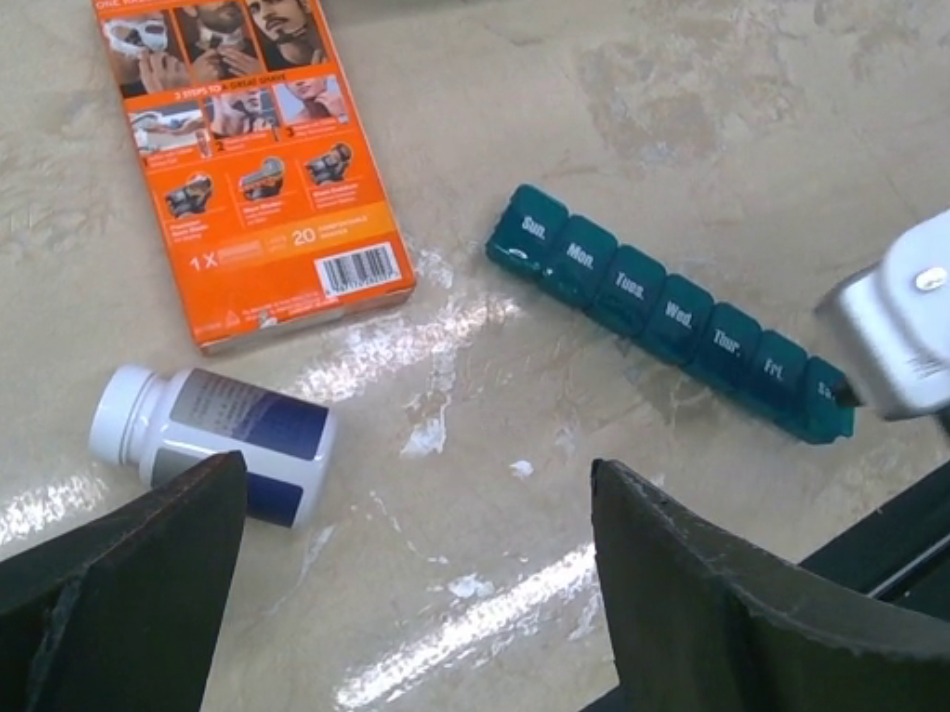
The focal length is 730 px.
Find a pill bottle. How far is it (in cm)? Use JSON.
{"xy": [157, 422], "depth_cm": 26.4}
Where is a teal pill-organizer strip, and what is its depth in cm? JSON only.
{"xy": [549, 246], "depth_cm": 34.7}
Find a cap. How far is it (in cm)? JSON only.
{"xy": [123, 393], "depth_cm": 26.8}
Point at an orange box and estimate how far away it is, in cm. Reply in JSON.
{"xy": [272, 209], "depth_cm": 31.7}
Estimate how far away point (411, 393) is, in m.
0.339
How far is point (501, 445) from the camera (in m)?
0.343
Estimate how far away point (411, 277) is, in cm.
32.6
